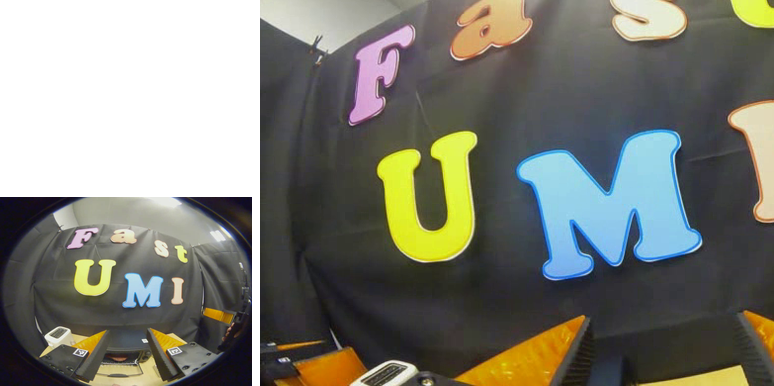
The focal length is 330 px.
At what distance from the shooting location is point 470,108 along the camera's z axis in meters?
0.756

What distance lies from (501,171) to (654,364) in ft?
1.975

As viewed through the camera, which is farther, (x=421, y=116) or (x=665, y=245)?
(x=421, y=116)

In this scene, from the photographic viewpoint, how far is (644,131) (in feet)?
2.041

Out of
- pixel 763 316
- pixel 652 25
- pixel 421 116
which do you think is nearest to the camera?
pixel 763 316

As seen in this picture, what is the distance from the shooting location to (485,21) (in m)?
0.768

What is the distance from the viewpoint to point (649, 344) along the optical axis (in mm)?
584

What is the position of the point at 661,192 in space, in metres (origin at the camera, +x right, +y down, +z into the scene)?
(0.298, -0.001, 0.607)

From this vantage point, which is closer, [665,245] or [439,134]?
[665,245]

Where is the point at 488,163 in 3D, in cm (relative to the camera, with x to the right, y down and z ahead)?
(-6.8, -7.3, 73.3)

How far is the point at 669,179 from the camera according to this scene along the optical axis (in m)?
0.602

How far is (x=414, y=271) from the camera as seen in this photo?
2.544ft

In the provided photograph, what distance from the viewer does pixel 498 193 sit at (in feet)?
2.374

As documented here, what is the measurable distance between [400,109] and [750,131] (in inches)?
34.59

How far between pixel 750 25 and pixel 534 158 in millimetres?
669

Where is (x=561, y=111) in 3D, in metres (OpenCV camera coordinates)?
(0.092, -0.204, 0.682)

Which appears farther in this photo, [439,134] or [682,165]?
[439,134]

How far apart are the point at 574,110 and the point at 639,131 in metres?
0.154

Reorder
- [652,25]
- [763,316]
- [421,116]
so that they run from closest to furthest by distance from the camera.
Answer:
[763,316], [652,25], [421,116]

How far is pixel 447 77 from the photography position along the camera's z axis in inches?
30.89

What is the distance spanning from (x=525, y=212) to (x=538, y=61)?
398 millimetres

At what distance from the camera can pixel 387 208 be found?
0.790m

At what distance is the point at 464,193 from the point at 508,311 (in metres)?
0.320
